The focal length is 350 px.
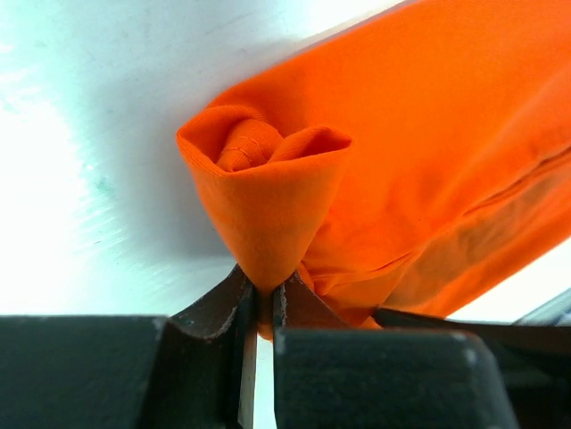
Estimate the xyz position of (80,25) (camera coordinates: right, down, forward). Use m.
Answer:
(-0.047, -0.044, 0.079)

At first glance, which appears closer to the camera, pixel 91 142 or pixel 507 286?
pixel 91 142

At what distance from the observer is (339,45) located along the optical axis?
10.6 cm

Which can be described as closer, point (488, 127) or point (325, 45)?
point (325, 45)

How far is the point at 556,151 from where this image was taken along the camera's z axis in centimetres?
18.3

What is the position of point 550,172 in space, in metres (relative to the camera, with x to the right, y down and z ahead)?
(0.150, -0.025, 0.195)

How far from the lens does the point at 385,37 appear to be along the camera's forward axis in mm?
111

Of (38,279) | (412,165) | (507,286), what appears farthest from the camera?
(507,286)

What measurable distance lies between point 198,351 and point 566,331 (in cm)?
18.5

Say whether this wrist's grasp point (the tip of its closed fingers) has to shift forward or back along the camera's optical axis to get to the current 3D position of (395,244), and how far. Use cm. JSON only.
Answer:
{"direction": "forward", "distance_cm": 2.1}

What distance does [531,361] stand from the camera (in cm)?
16.3

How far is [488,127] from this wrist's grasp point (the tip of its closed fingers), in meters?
0.110

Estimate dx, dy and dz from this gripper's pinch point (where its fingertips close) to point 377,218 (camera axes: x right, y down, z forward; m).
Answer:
(0.048, -0.017, 0.009)

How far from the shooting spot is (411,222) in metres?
0.168

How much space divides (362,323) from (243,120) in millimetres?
148

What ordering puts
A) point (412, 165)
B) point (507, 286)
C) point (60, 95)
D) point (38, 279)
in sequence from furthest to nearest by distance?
point (507, 286) > point (412, 165) > point (38, 279) > point (60, 95)

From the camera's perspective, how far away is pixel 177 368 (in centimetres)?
3.7

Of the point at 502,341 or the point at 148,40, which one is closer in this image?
the point at 148,40

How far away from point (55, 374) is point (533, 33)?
0.569 ft

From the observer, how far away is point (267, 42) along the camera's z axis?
9.8cm

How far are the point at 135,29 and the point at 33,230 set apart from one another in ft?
0.219

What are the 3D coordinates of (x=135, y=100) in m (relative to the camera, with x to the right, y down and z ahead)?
(-0.040, -0.031, 0.094)

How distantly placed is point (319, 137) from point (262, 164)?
0.072 ft

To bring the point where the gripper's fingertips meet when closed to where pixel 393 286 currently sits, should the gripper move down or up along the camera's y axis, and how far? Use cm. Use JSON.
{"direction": "down", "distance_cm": 2.1}

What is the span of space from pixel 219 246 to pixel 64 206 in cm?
5.5

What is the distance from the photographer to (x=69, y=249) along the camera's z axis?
114mm

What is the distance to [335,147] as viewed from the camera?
0.377 feet
